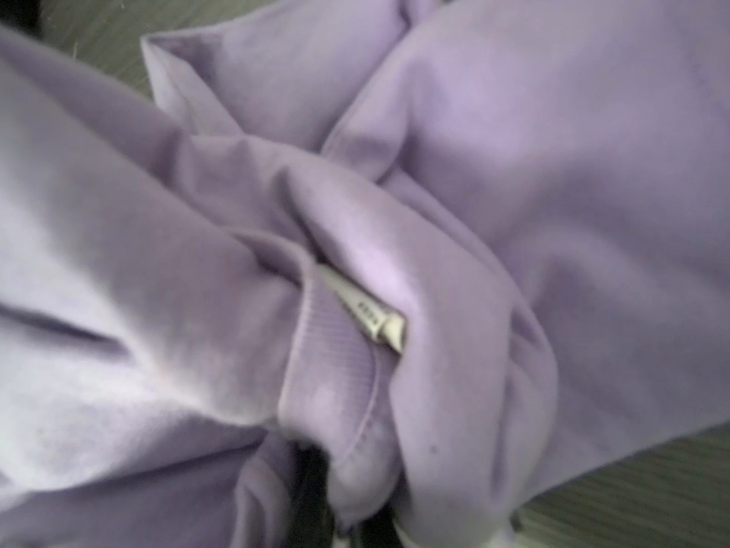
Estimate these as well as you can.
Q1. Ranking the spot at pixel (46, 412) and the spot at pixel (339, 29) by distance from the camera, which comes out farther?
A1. the spot at pixel (339, 29)

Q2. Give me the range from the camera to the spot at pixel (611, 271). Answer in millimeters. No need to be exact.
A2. roughly 71 mm

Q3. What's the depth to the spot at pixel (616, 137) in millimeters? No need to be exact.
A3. roughly 66 mm

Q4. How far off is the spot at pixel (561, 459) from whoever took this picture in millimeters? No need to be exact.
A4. roughly 81 mm

